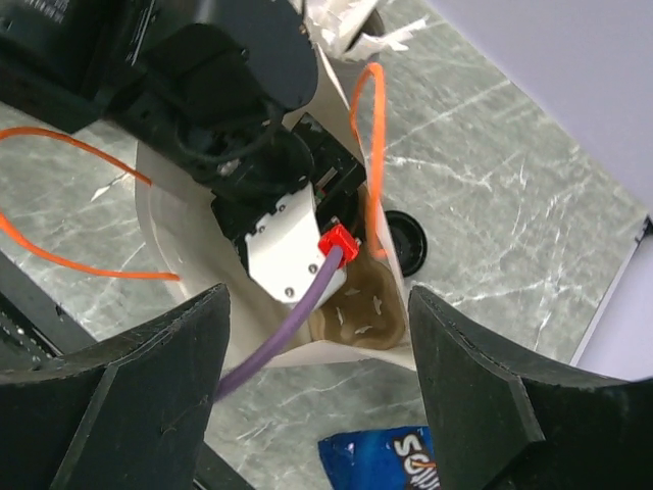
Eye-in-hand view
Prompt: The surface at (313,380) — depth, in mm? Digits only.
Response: 475

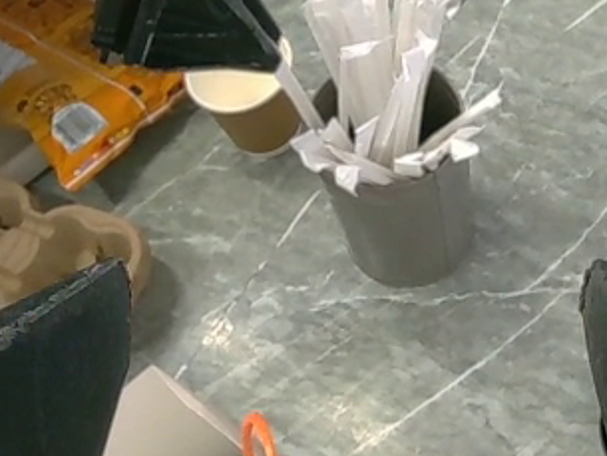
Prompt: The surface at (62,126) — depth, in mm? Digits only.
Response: 672

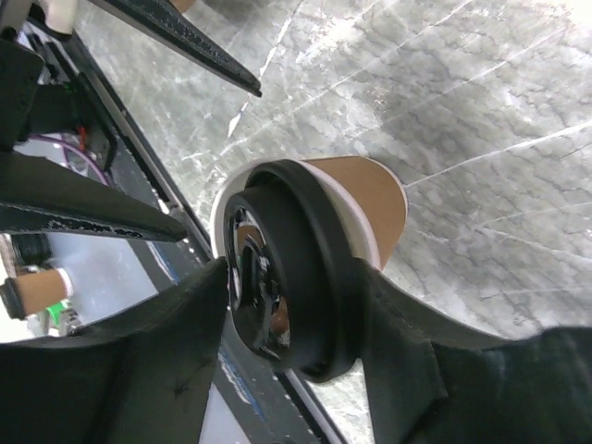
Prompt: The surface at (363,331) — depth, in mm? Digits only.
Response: 122

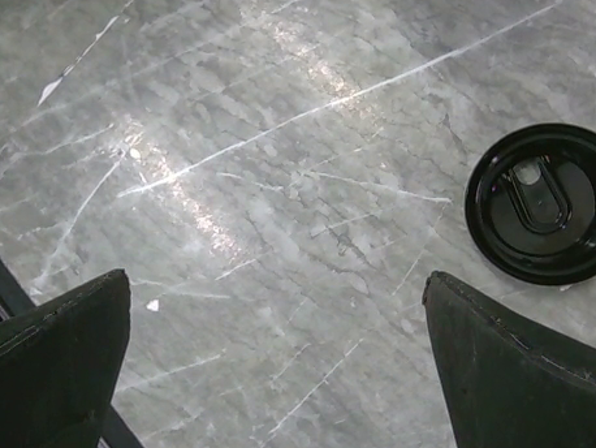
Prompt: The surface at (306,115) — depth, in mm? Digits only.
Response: 334

